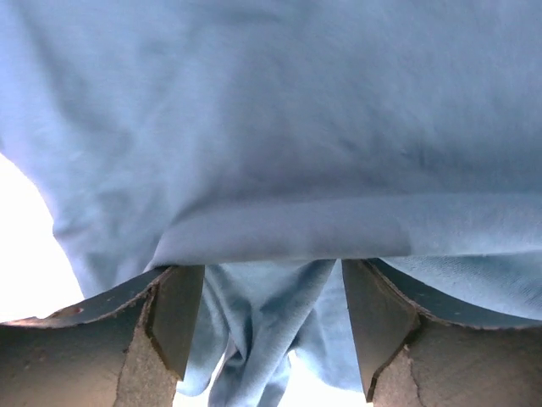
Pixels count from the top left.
The straight-line distance between the gripper tips and the shirt at (271,153) is 42 mm.
